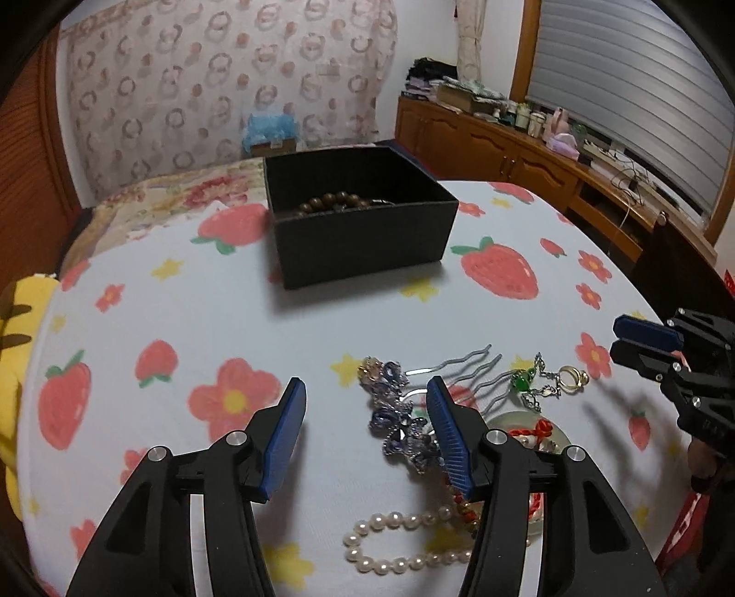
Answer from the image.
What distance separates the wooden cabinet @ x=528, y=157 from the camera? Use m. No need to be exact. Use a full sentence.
The wooden cabinet @ x=528, y=157 sits 1.06 metres from the camera.
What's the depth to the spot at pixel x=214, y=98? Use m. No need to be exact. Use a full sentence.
From where the picture was taken, the spot at pixel x=214, y=98 is about 1.22 metres away.
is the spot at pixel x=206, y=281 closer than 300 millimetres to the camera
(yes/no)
yes
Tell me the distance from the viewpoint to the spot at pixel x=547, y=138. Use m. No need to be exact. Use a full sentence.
The estimated depth of the spot at pixel x=547, y=138 from the camera is 1.06 metres.
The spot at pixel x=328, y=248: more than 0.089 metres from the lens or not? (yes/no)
yes
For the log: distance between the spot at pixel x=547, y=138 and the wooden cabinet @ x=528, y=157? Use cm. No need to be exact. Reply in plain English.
Straight-line distance, the spot at pixel x=547, y=138 to the wooden cabinet @ x=528, y=157: 24 centimetres.
